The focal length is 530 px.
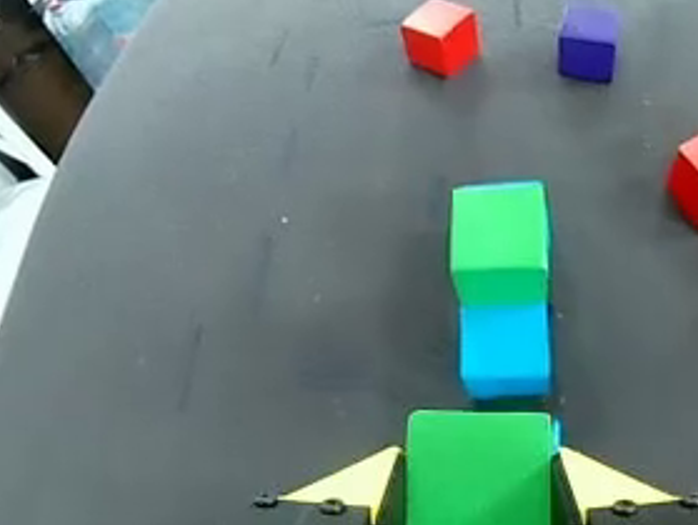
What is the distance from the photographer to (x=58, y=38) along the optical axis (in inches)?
61.31

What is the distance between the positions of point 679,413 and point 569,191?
4.41 inches

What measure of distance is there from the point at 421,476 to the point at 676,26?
30.3 centimetres

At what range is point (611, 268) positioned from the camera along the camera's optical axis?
0.200 metres

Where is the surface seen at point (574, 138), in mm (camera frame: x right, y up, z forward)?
(109, 62, 237)

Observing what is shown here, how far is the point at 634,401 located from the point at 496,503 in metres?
0.099

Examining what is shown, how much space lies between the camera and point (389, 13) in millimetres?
331

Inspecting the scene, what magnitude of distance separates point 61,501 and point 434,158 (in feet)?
0.885

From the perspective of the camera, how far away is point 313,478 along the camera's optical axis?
0.654 feet

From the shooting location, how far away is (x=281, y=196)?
0.275 metres

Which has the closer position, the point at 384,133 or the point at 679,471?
the point at 679,471

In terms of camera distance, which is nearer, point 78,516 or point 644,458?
point 644,458

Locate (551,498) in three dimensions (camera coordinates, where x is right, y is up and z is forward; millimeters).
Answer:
(43, -54, 105)

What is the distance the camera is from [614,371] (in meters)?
0.181

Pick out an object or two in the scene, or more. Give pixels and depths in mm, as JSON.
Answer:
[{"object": "green cube", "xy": [484, 471], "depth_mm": 111}]

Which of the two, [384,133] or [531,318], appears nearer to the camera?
[531,318]

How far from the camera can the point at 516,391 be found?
0.174m

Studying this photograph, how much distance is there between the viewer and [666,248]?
195 millimetres
